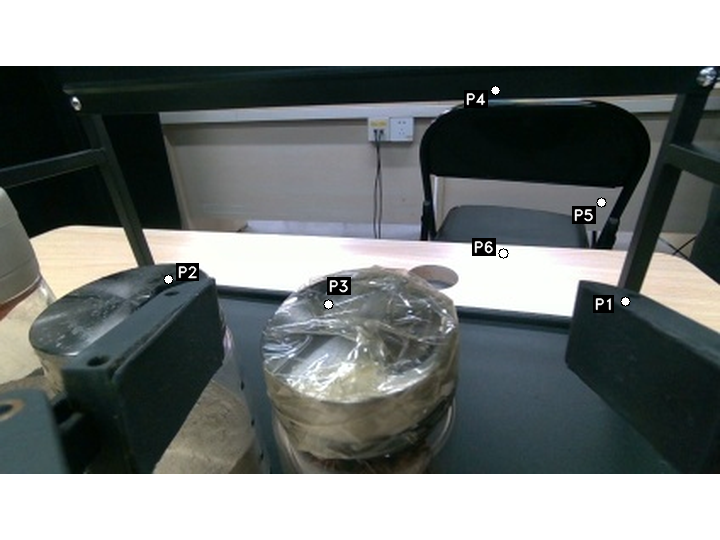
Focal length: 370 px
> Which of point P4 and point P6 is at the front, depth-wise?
It's point P4.
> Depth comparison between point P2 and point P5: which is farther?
The farther one is point P5.
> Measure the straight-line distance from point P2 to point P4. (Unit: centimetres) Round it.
Straight line: 20 centimeters.
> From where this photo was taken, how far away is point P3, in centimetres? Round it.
About 11 centimeters from the camera.
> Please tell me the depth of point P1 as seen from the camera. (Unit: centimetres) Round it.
8 centimeters.
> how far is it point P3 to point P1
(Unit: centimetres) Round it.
It's about 7 centimeters.
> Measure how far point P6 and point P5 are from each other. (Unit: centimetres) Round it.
~129 centimeters
